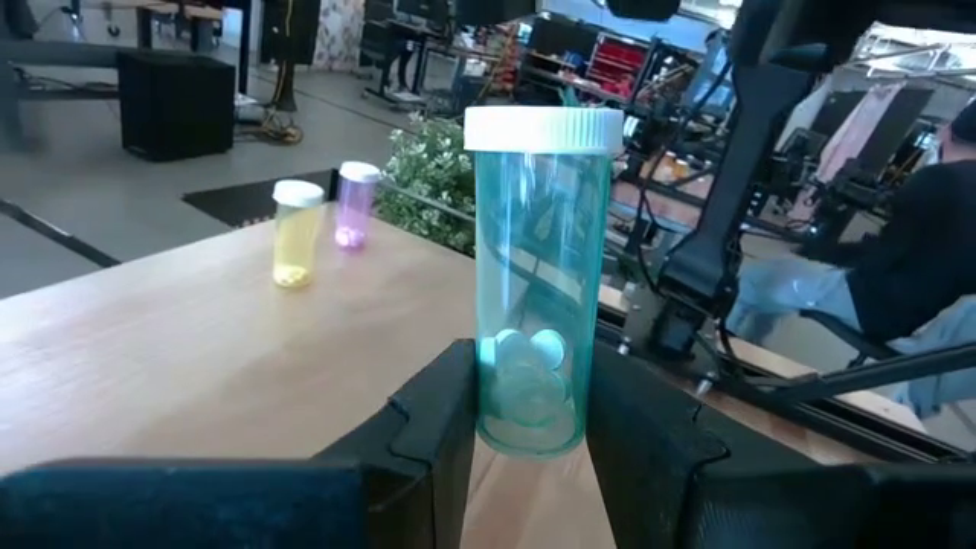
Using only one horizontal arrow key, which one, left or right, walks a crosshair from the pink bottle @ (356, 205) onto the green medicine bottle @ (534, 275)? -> Right.
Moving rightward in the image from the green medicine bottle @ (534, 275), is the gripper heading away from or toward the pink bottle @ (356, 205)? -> Away from.
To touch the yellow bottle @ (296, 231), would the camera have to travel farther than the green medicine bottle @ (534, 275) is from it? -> Yes.
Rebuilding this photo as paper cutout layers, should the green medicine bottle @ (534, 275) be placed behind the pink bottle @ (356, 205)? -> No.
